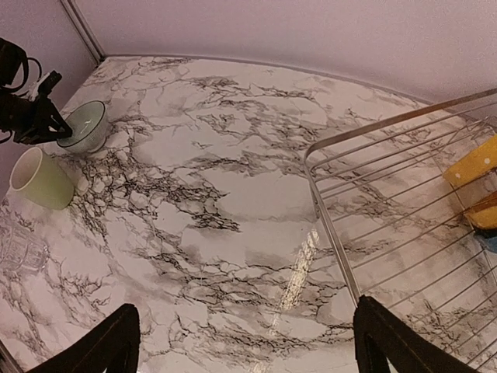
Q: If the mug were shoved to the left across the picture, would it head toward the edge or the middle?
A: The edge.
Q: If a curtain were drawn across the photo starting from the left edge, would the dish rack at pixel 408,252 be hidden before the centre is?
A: No.
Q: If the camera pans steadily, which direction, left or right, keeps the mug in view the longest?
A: Left.
